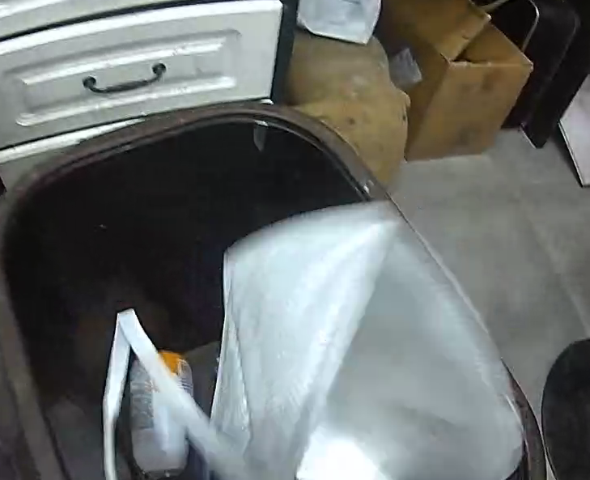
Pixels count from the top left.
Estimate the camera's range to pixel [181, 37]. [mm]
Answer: 613
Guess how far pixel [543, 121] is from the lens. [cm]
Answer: 116.7
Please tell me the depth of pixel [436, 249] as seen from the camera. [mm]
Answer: 961
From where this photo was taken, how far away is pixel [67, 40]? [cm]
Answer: 55.0
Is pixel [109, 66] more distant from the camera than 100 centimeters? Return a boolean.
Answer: False
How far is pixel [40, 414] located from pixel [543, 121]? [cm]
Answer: 131.0
